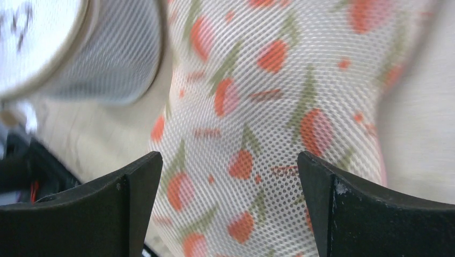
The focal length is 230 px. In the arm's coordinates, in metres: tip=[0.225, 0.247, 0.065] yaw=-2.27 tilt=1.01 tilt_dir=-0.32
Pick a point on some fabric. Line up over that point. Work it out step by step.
Fabric: pixel (229, 156)
Where the gripper would land: (239, 154)
Offset right in the image ≈ -0.007 m
Offset up in the image ≈ -0.002 m
Image right, in the arm's axes = (cos(yaw), sin(yaw)) = (cos(-2.27), sin(-2.27)) = (-0.644, -0.765)
Image up, in the arm's axes = (-sin(yaw), cos(yaw)) = (0.765, -0.644)
Move = offset right · image right + offset up · image up = -0.007 · (-0.644, -0.765) + (-0.002) · (0.765, -0.644) = (0.003, 0.007) m
Goal = tip + move = (0.225, 0.247) + (0.003, 0.007) = (0.228, 0.254) m
Distance to move = √(0.003² + 0.007²) = 0.008 m
Lined up before the move (within 0.02 m)? 0.008 < 0.02, so yes
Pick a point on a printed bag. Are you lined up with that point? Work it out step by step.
Printed bag: pixel (236, 128)
Where the gripper would land: (239, 154)
Offset right in the image ≈ -0.002 m
Offset up in the image ≈ 0.018 m
Image right, in the arm's axes = (cos(yaw), sin(yaw)) = (cos(-2.27), sin(-2.27)) = (-0.644, -0.765)
Image up, in the arm's axes = (-sin(yaw), cos(yaw)) = (0.765, -0.644)
Move = offset right · image right + offset up · image up = -0.002 · (-0.644, -0.765) + 0.018 · (0.765, -0.644) = (0.015, -0.010) m
Goal = tip + move = (0.225, 0.247) + (0.015, -0.010) = (0.240, 0.237) m
Distance to move = √(0.015² + (-0.010)²) = 0.018 m
Lined up (within 0.02 m)? 0.018 < 0.02, so yes
